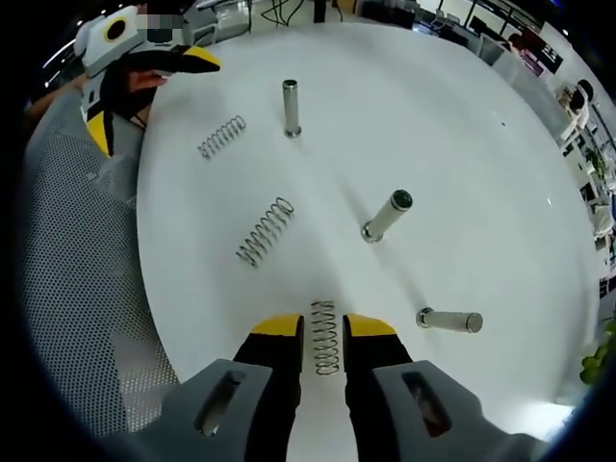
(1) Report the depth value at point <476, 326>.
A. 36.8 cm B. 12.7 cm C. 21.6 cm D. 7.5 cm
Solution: D
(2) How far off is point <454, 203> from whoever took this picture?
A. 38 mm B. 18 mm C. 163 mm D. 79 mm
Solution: C
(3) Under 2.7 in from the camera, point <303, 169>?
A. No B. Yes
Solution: A
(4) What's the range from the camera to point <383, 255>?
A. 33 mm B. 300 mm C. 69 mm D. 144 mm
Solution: D
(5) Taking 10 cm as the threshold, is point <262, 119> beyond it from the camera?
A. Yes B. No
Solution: A
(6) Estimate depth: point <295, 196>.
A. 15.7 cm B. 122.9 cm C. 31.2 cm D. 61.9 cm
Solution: A
